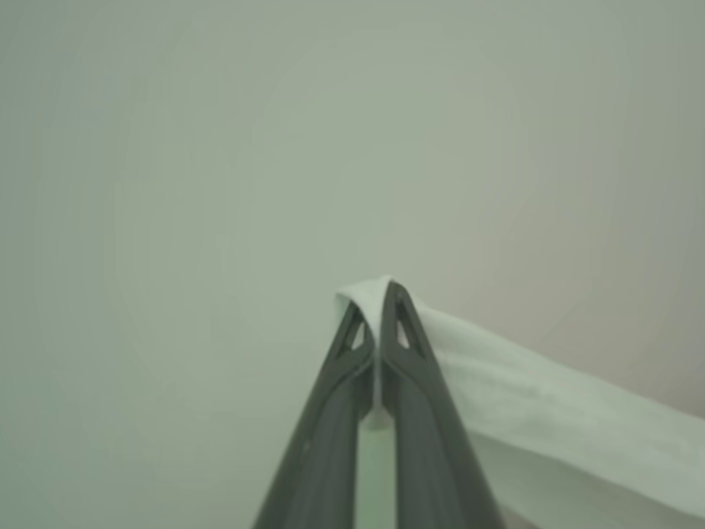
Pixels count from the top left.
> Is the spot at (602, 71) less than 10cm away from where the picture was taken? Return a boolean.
false
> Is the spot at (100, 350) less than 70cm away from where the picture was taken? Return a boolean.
true
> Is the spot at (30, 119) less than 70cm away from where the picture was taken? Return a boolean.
true
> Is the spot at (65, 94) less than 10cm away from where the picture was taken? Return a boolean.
false
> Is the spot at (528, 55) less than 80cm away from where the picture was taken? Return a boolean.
true
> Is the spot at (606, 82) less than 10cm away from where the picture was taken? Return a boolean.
false
